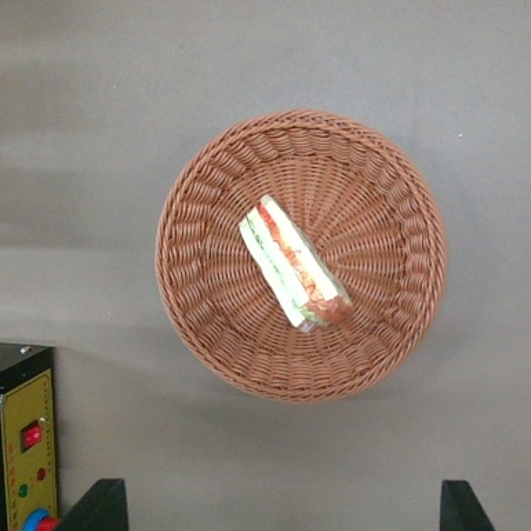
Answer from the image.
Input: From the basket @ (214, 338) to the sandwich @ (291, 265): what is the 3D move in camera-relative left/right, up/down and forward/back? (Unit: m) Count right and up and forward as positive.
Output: (+0.089, +0.071, -0.082)
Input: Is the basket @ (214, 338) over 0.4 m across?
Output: No
